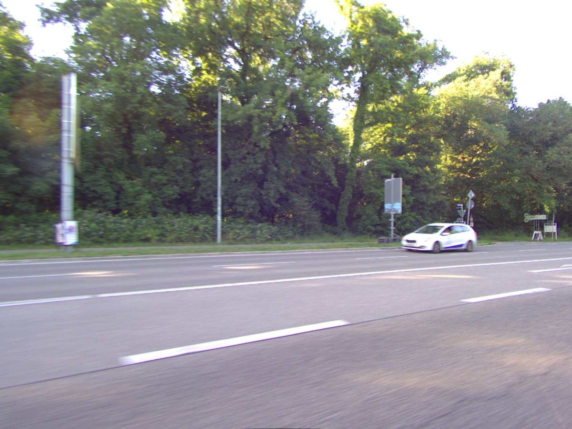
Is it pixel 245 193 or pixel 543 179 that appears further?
pixel 543 179

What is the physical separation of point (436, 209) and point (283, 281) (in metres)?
25.2

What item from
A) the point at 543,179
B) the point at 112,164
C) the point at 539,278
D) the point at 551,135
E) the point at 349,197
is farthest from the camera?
the point at 551,135

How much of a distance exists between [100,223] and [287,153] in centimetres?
1143

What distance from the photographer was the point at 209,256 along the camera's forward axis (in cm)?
1361

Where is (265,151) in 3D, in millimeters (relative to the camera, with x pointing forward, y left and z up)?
(22830, 1352, 3909)

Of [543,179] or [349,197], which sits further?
[543,179]

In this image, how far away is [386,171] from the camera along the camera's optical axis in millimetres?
26501

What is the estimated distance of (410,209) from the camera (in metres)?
28.5

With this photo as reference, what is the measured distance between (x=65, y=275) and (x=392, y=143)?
24.7 m

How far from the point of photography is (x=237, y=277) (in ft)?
28.6

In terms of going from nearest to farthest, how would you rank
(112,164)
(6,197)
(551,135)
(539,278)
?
(539,278) < (6,197) < (112,164) < (551,135)

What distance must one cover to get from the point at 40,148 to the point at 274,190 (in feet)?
41.0

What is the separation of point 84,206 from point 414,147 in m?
24.2

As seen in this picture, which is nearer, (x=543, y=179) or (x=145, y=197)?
(x=145, y=197)

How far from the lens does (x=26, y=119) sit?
15.9m

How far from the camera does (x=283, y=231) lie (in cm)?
2330

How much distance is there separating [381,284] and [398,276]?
4.25ft

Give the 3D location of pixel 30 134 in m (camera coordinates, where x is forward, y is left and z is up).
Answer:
(16.64, 12.16, 3.62)

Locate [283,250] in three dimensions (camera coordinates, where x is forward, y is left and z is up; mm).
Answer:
(16264, 124, -1609)

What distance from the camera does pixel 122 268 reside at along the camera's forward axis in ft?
33.7

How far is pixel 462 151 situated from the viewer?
132 ft

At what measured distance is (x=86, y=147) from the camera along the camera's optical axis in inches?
725
